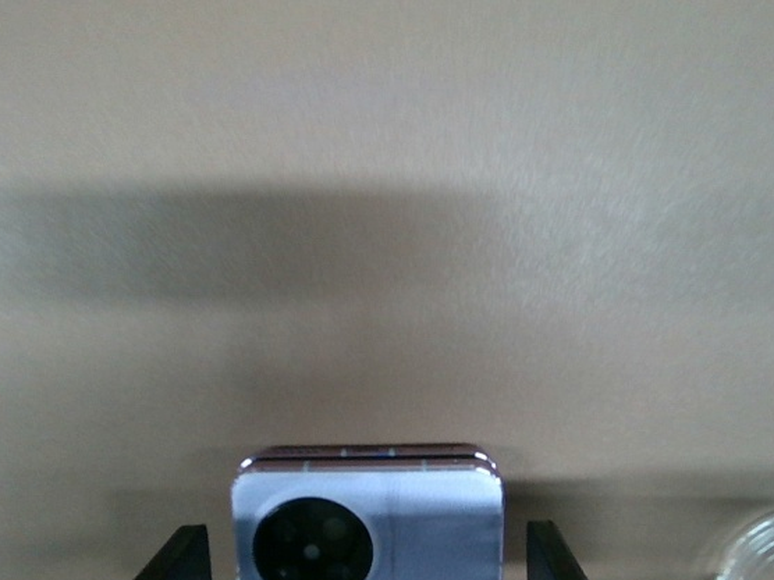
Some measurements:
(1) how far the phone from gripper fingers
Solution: The gap is 1.7 centimeters.
